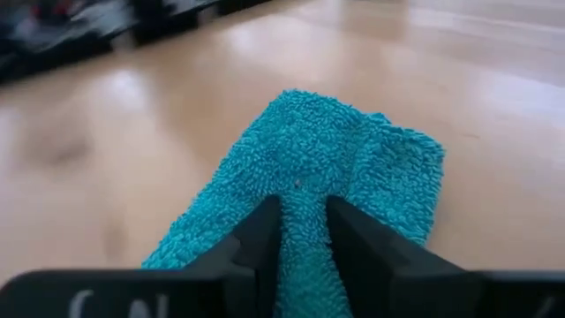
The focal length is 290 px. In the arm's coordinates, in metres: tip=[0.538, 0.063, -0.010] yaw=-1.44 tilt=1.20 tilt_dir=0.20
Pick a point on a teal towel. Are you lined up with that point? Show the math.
Teal towel: at (305, 189)
Spot straight below the gripper: (311, 209)
Offset right in the image ≈ -0.003 m
Offset up in the image ≈ 0.010 m
Image right, in the arm's axes = (cos(yaw), sin(yaw)) = (cos(-1.44), sin(-1.44)) = (0.130, -0.991)
Image up, in the arm's axes = (-sin(yaw), cos(yaw)) = (0.991, 0.130)
Move = offset right × image right + offset up × image up = -0.003 × (0.130, -0.991) + 0.010 × (0.991, 0.130) = (0.010, 0.004) m
New position = tip + move = (0.538, 0.063) + (0.010, 0.004) = (0.548, 0.067) m
Distance to move = √(0.010² + 0.004²) = 0.011 m
Lined up (within 0.02 m)? 0.011 < 0.02, so yes
